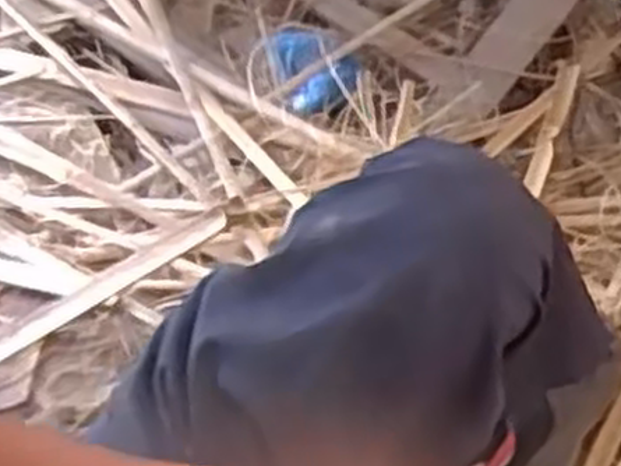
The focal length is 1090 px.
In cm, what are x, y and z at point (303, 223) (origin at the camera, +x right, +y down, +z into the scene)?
(-0.3, -0.5, 54.6)

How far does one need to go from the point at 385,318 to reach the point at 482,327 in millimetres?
47

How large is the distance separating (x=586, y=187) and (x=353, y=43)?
0.31 meters

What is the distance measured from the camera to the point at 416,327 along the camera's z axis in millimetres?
521

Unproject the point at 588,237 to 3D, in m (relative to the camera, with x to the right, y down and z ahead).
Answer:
(0.290, 0.005, 1.128)

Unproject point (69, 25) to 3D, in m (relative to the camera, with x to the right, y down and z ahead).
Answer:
(-0.283, -0.245, 1.294)

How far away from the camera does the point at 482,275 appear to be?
0.51 meters

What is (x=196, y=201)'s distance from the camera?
1.18m

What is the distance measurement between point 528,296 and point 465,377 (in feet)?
0.17

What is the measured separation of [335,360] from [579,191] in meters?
0.69

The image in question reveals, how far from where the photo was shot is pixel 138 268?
109.7 centimetres

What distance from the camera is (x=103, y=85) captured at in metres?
1.26

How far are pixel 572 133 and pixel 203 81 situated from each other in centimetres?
41.8

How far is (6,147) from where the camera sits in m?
1.23

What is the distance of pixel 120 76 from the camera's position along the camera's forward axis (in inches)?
49.93

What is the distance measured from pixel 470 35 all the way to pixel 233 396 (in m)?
0.85

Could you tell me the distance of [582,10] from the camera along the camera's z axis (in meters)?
1.28

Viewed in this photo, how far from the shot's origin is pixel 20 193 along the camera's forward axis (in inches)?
47.48
